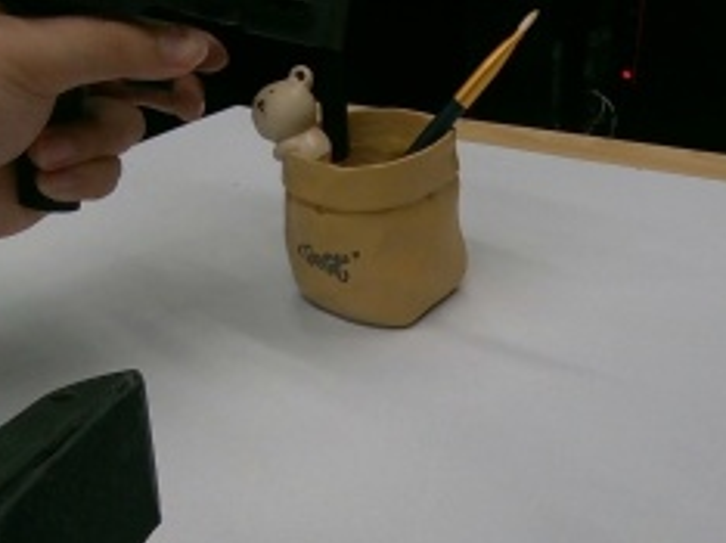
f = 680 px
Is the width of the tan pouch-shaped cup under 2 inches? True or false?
false
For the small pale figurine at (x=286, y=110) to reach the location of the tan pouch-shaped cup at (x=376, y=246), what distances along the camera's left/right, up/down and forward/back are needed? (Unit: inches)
right 1.4 inches, then down 2.1 inches, then forward 0.3 inches
